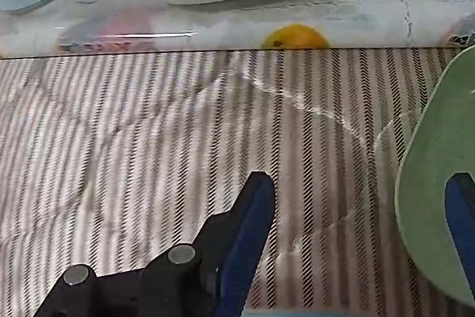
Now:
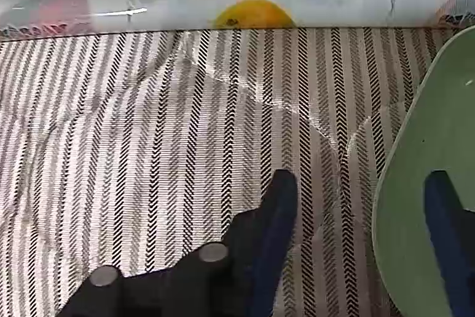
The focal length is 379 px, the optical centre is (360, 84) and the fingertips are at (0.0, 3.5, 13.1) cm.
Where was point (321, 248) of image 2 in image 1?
[353, 225]
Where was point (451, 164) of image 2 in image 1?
[463, 161]
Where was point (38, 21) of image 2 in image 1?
[102, 39]
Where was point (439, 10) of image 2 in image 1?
[448, 32]
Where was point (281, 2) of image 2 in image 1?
[318, 27]
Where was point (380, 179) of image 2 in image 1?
[399, 169]
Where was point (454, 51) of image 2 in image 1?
[460, 65]
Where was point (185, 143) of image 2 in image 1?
[239, 142]
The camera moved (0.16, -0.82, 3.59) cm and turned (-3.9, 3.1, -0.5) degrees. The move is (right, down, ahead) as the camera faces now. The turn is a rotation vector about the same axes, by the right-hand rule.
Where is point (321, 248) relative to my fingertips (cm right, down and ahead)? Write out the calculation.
Same point in image 1: (353, 225)
Lens distortion: noticeable, but triangulation still works here
Without the rotation = (353, 225) rotated by (3.9, -3.1, 0.5) degrees = (332, 196)
Parallax in y = 196 − 248 = -52 px
Pixels from centre = 196 − 84 = 112 px
Depth = (focal length × move down − pixels from centre × move ahead) / parallax = (379 × (-0.82) − 112 × 3.59) / (-52) = (-310.78 − 402.08) / (-52) = -712.86 / (-52) = 13.7 cm
Right of the camera ≈ -1.5 cm
Down from the camera ≈ 6.4 cm
From the fingertips = (right, down, depth) − fingertips = (-1.5, 6.4, 13.7) − (0.0, 3.5, 13.1) = (-1.5, 2.9, 0.6) cm
Would the fingertips close on that exact spot? no
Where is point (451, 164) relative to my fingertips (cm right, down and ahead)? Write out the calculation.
Same point in image 1: (463, 161)
Lens distortion: small
Without the rotation = (463, 161) rotated by (3.9, -3.1, 0.5) degrees = (440, 134)
Parallax in y = 134 − 164 = -30 px
Pixels from centre = 134 − 84 = 50 px
Depth = (focal length × move down − pixels from centre × move ahead) / parallax = (379 × (-0.82) − 50 × 3.59) / (-30) = (-310.78 − 179.5) / (-30) = -490.28 / (-30) = 16.3 cm
Right of the camera ≈ 4.1 cm
Down from the camera ≈ 3.6 cm
From the fingertips = (right, down, depth) − fingertips = (4.1, 3.6, 16.3) − (0.0, 3.5, 13.1) = (4.1, 0.1, 3.2) cm
Would the fingertips close on that exact spot? no
